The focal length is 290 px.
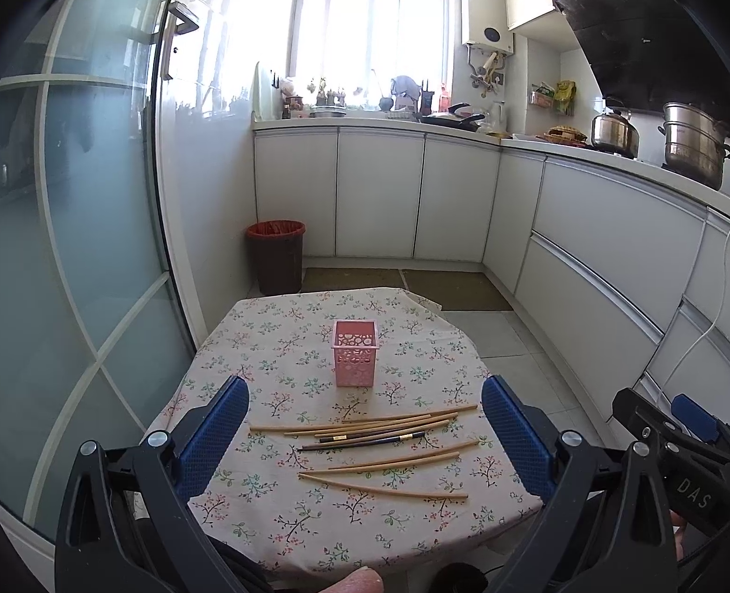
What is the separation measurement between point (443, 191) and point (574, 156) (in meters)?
0.71

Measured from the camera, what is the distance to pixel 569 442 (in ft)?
0.20

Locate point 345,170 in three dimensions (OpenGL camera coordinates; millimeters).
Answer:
(-93, 592, -1257)

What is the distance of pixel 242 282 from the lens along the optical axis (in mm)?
1208

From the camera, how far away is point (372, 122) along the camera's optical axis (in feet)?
3.73

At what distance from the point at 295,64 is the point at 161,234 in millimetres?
1786

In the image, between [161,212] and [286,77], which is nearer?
[161,212]

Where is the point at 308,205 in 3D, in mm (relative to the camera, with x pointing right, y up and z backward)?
(-276, 441, -1337)

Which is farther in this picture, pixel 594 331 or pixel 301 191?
pixel 301 191

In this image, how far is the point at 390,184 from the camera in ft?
4.27

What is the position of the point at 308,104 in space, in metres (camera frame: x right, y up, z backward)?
(-0.362, 1.232, -1.530)

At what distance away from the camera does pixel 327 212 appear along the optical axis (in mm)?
1359

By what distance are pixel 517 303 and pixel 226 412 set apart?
4.450 feet

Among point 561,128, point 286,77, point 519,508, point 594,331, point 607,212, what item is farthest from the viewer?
point 286,77

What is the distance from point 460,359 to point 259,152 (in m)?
1.23

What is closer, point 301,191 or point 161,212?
point 161,212

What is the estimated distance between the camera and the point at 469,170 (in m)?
1.27

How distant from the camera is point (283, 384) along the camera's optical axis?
503mm

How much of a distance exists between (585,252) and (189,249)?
4.027 ft

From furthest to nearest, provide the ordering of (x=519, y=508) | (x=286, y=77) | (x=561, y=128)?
(x=286, y=77), (x=561, y=128), (x=519, y=508)

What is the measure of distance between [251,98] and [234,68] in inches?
10.16

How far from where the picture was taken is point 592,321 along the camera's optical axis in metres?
0.69

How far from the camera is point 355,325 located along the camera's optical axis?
524 millimetres
